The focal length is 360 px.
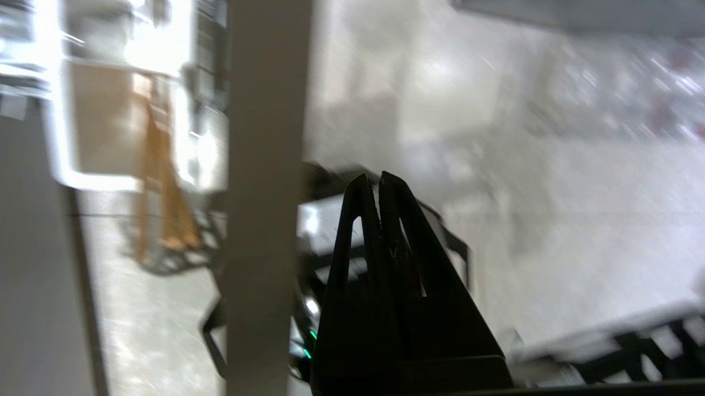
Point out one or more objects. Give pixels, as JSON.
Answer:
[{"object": "wooden chopsticks", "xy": [159, 182]}]

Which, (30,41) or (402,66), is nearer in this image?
(30,41)

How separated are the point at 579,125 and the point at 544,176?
161mm

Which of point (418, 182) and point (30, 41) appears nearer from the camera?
point (30, 41)

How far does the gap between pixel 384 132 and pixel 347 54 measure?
0.208 metres

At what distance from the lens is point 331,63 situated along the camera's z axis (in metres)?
0.823

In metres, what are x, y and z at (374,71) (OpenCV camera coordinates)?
(0.050, -0.298, 0.852)

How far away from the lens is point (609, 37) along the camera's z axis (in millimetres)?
870

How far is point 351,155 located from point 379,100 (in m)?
0.152

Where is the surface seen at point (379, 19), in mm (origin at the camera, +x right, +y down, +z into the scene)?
(59, -400, 809)

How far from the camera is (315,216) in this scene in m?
0.630

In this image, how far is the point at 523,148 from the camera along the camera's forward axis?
3.246ft

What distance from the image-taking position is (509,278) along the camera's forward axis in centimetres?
111.4

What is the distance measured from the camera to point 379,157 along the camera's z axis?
94.0 cm

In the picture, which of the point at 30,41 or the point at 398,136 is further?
the point at 398,136

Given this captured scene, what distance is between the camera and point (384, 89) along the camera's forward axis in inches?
34.40

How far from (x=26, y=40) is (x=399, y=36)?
678mm

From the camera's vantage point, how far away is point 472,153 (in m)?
0.974
